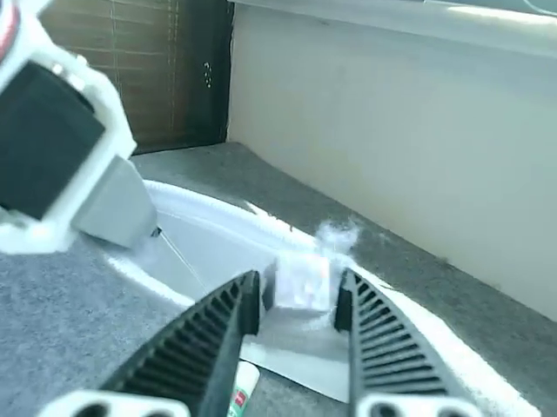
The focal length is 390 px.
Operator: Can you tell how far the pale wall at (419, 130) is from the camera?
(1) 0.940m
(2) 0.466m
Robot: 2
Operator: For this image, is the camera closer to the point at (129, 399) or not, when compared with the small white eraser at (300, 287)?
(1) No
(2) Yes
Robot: 2
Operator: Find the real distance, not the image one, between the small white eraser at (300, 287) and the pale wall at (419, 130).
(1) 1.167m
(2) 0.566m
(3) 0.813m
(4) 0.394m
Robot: 4
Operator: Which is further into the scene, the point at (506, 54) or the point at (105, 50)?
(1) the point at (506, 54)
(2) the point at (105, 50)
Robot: 2
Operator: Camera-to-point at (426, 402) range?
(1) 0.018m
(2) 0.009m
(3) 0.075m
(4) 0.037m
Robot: 3
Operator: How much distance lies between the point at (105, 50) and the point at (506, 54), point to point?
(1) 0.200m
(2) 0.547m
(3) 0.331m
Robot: 2
